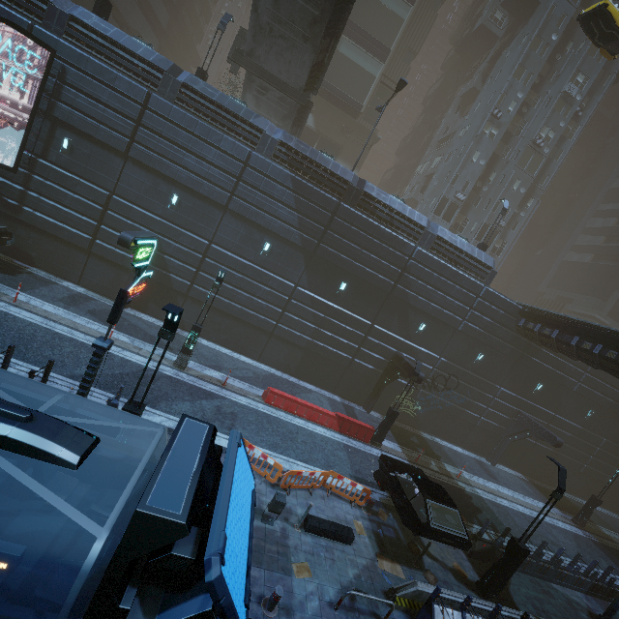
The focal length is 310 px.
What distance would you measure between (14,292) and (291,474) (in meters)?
15.6

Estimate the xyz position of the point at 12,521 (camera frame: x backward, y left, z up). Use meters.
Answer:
(-4.55, 4.38, -3.12)

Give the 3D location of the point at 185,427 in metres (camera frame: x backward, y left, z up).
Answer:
(-5.00, 2.01, -1.90)

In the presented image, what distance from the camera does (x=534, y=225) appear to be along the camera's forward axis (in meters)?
50.2

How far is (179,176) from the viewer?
1798 cm

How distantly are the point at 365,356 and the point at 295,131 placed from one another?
18.5m

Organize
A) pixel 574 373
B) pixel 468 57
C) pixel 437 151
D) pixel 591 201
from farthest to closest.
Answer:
1. pixel 591 201
2. pixel 468 57
3. pixel 437 151
4. pixel 574 373

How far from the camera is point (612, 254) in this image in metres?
42.1

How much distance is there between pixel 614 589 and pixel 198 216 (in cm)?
2919

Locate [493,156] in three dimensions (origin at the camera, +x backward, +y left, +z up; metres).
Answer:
(-35.34, -21.04, 17.51)

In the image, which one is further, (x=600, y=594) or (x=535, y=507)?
(x=535, y=507)

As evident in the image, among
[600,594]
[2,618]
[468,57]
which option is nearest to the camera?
[2,618]

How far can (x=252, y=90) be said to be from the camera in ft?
74.6

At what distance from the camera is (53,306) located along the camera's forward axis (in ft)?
50.9

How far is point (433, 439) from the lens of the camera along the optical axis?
24.1m

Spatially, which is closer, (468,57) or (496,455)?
(496,455)

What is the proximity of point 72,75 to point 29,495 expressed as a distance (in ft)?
68.1

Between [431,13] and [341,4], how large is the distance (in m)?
28.2

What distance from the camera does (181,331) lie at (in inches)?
787

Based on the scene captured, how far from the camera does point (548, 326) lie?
20578mm

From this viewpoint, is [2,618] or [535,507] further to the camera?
[535,507]

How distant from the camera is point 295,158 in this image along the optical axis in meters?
19.0

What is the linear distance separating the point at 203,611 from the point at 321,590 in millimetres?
7026
